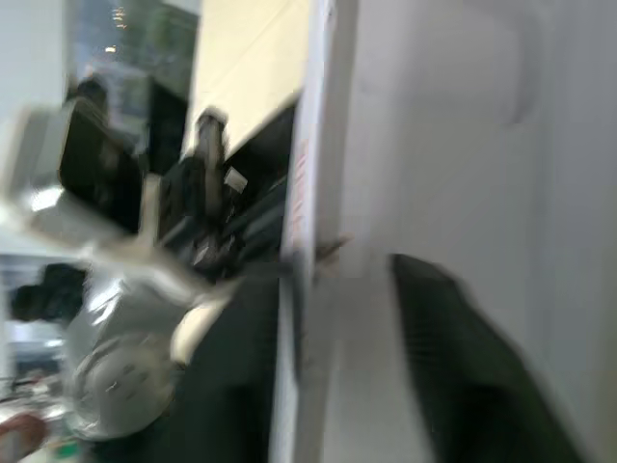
Question: What's the depth to pixel (312, 365)?
Answer: Approximately 0.083 m.

Question: I'm wondering how far pixel (388, 267) is from pixel (285, 343).
Answer: ~0.029 m

Question: Please tell me the depth of pixel (147, 366) as seen from the camera.
Answer: Pixel (147, 366) sits about 0.236 m away.

